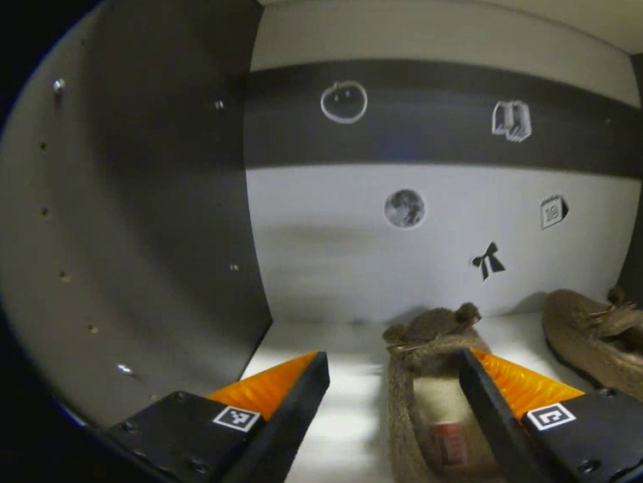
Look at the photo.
**How far does the camera sit from the cabinet shelf seen at (x=348, y=409), in cm? Return JSON.**
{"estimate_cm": 19.6}

**How far does the camera sit from pixel (x=312, y=428), in cm? Return JSON.**
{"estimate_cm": 17.7}

**How far does the camera sit from pixel (x=383, y=48), in cm? Return JSON.**
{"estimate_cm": 19.9}

**How far does the camera sit from pixel (x=183, y=336), in cm? Return JSON.**
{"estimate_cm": 17.2}

**How far does the camera sit from pixel (x=232, y=155), in cm? Return JSON.**
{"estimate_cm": 24.6}

**How far does the camera sit from pixel (x=350, y=257), in cm? Return JSON.**
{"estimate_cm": 28.8}

